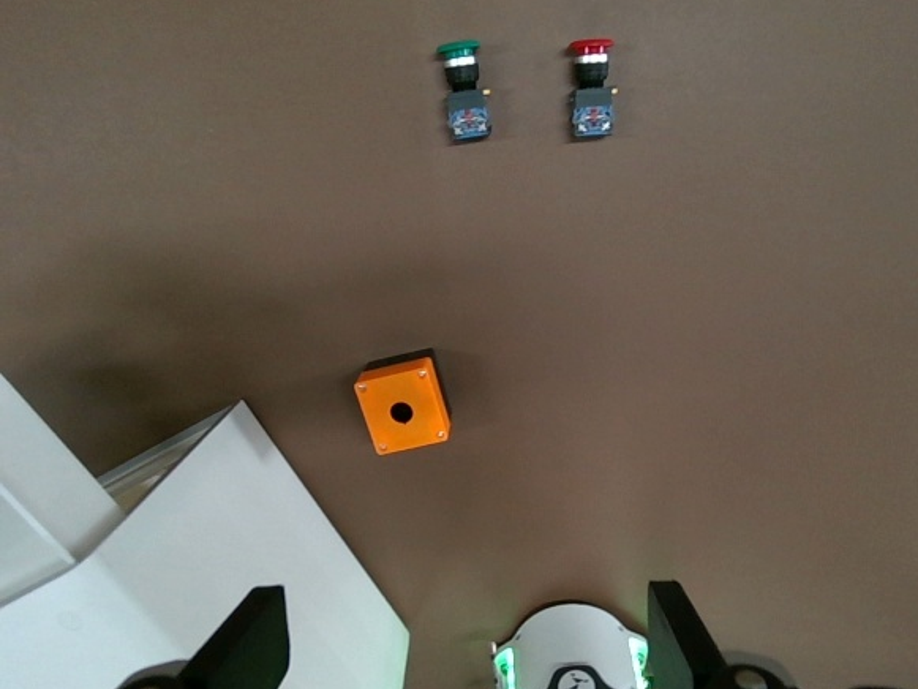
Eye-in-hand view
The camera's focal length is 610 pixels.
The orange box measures 7.9 cm across.
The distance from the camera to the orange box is 59.8 cm.
